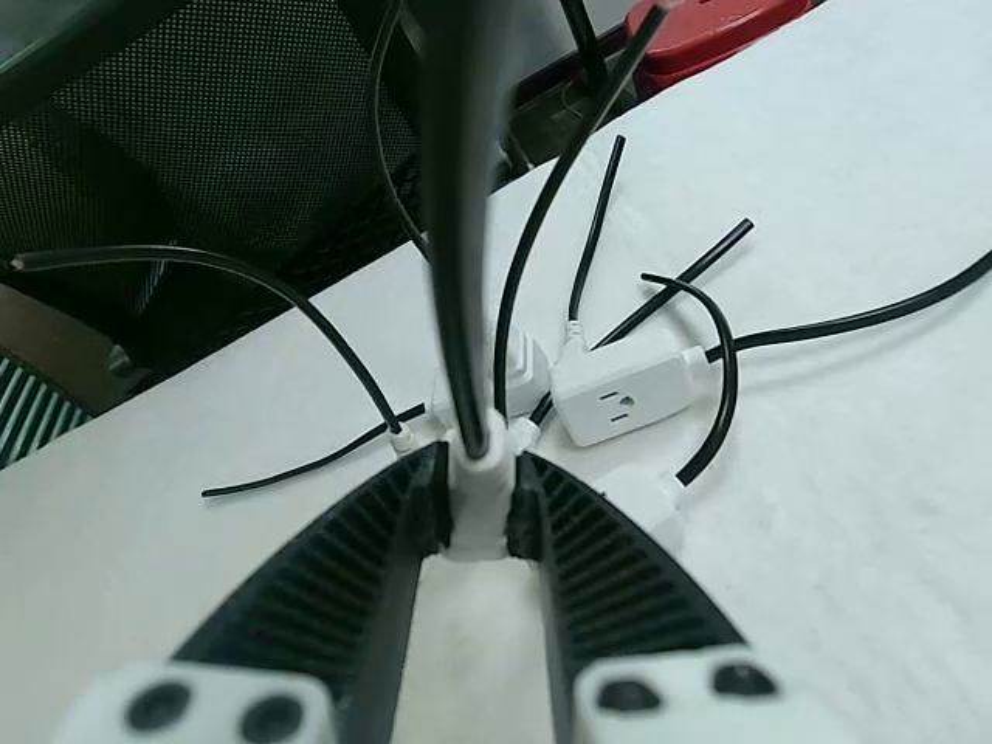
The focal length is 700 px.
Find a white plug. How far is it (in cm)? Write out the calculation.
Pixel: (625, 386)
Edge pixels: (555, 406), (704, 357)
Size in pixels = √((704 - 555)² + (406 - 357)²) = 157 px
True size ≈ 5.8 cm
Depth = focal length · true size / size in pixels = 700 · 5.8 / 157 = 25.9 cm
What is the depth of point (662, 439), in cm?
25.8
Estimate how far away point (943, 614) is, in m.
0.185
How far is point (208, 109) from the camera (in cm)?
57.7
